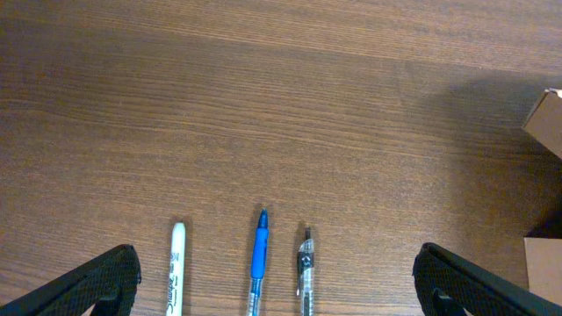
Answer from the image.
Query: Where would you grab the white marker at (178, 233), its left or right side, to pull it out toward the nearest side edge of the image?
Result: left
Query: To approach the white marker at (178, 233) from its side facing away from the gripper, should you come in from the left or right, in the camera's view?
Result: left
